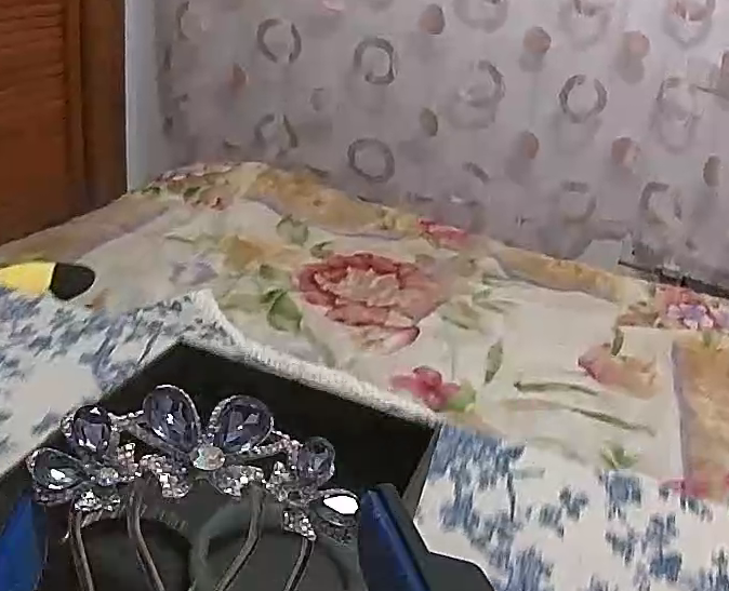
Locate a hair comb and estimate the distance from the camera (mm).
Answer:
(196,470), 111 mm

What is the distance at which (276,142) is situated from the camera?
2205 mm

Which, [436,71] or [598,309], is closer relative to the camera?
[598,309]

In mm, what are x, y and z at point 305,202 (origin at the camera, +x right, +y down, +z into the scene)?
(-123, -199, 1418)

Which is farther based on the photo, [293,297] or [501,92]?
[501,92]

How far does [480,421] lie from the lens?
0.852 m

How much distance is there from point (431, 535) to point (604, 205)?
1.891 meters

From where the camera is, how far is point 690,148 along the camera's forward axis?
1.826 meters

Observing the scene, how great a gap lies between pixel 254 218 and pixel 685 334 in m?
0.865

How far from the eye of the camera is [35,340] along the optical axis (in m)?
0.383

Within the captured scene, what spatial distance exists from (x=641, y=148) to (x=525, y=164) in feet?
1.247

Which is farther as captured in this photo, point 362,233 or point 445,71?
point 445,71

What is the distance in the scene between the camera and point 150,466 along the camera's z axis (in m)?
0.108

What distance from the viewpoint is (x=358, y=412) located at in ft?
0.914

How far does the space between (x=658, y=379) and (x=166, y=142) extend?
1.902 metres

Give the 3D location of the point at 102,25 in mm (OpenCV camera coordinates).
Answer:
(-539, -600, 1284)

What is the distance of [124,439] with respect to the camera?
111 millimetres

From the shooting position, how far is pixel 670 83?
70.15 inches
